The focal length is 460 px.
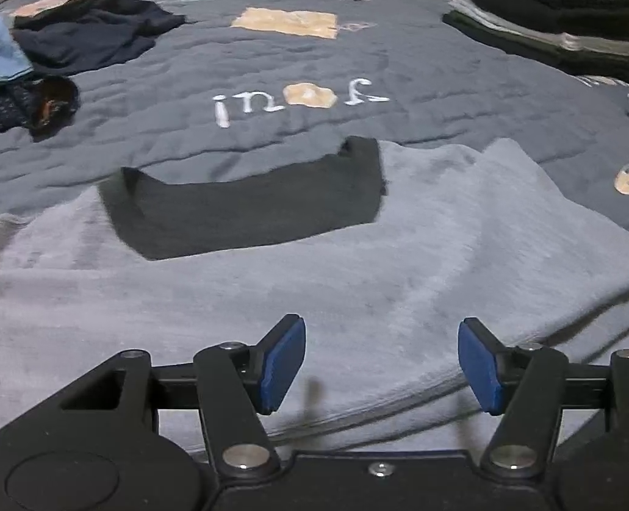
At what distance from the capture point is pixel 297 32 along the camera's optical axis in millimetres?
730

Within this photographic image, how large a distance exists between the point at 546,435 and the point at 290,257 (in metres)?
0.20

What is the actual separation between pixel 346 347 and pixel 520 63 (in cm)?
63.6

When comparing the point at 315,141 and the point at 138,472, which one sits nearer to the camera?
the point at 138,472

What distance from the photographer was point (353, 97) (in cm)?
48.3

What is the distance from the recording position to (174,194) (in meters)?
0.32

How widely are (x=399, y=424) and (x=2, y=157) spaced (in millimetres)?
413

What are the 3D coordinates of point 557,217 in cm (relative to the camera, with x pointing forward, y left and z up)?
(30.2, -17.7, 2.6)

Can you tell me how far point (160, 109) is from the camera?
0.44 metres

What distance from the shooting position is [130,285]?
22.7 centimetres

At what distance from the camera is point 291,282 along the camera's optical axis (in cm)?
24.4

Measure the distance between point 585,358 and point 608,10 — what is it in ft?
2.31

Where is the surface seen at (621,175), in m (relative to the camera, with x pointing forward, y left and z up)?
(0.391, -0.316, 0.079)

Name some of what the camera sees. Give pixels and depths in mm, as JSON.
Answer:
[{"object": "grey sweater", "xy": [260, 277], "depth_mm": 243}, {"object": "bed", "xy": [431, 69], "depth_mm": 576}]

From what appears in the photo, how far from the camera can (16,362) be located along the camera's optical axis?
181 mm

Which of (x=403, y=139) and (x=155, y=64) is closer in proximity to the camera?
(x=403, y=139)

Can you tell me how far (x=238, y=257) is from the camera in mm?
253

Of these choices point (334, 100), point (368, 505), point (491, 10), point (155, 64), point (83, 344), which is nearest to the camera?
point (368, 505)
